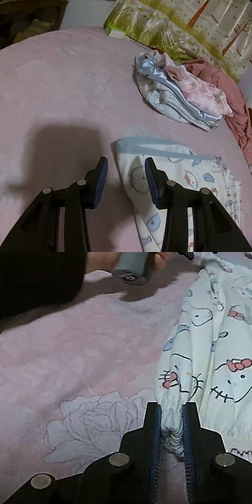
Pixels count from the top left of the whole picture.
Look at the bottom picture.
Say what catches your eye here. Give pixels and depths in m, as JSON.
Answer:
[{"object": "pink bedspread", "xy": [38, 363], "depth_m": 0.188}]

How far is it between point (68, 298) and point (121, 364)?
117 mm

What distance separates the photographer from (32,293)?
22.7 centimetres

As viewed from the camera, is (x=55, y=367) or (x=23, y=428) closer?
(x=23, y=428)

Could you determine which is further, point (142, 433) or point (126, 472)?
point (142, 433)

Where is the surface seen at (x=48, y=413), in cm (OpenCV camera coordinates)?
(-4.7, 2.2, 15.1)

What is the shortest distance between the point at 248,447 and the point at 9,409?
14.2 cm

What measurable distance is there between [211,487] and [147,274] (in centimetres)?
23.7

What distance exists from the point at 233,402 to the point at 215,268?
30.2 cm

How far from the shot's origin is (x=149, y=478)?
0.076 m

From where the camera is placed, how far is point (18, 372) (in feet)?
0.591

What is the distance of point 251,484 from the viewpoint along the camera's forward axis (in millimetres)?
63

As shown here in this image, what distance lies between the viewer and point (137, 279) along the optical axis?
0.258 meters

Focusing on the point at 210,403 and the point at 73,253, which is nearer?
the point at 210,403

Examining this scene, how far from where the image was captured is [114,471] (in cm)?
7.6

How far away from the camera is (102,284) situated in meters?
0.307

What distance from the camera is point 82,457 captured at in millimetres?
129

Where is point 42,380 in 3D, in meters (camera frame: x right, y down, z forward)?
(-0.058, 0.003, 0.173)
